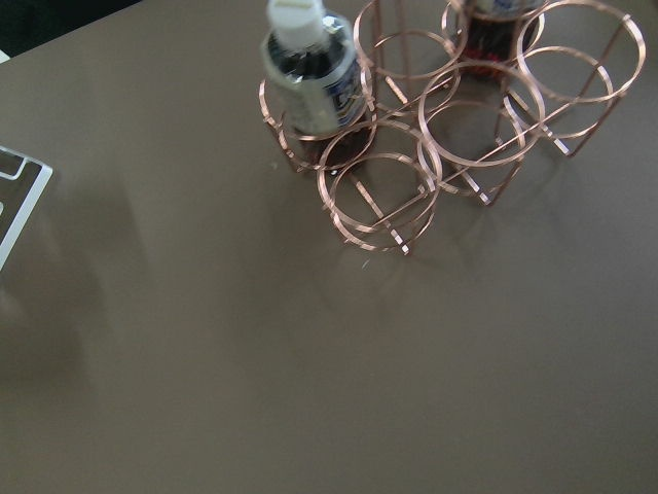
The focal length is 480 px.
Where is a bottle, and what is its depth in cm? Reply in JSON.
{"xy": [306, 50], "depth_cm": 32.9}
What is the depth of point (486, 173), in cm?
44.6
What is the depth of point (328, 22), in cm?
33.3
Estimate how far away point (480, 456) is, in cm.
39.2
